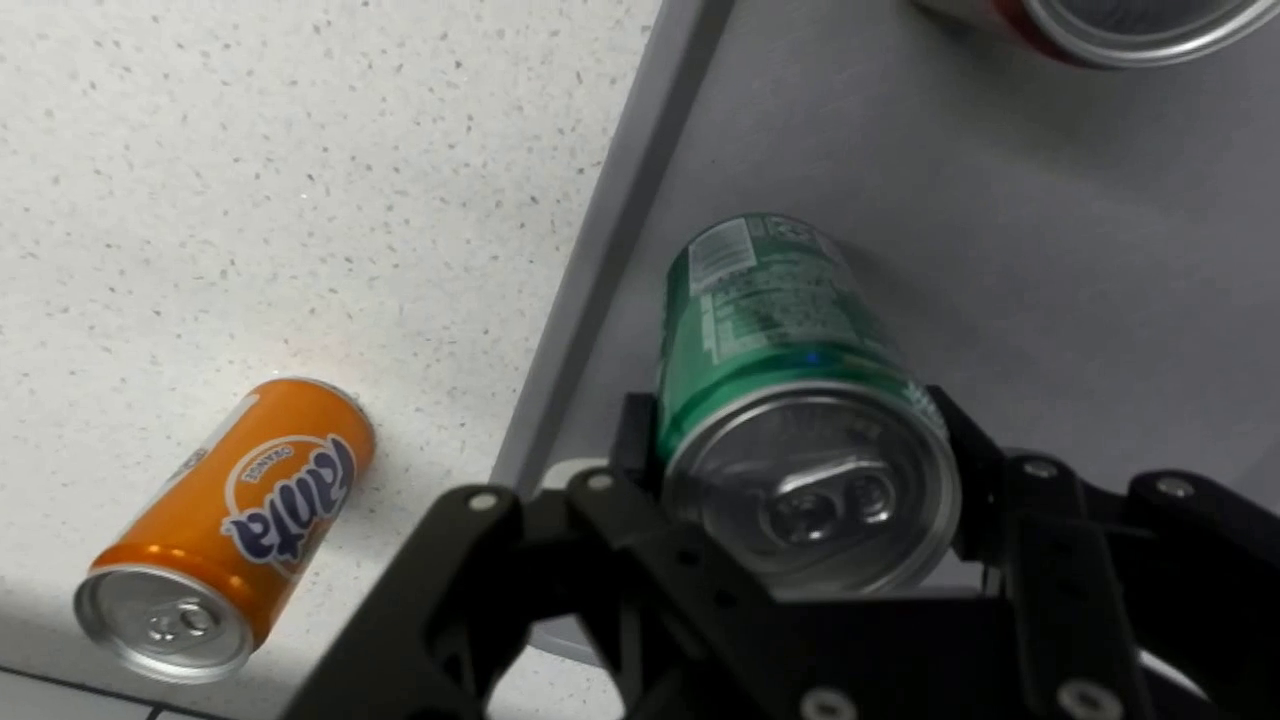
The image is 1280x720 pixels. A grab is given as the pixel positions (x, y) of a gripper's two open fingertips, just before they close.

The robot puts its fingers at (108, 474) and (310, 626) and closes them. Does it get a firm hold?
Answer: Yes

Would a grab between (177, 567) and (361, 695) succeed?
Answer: No

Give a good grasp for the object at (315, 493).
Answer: [[107, 495], [319, 609]]

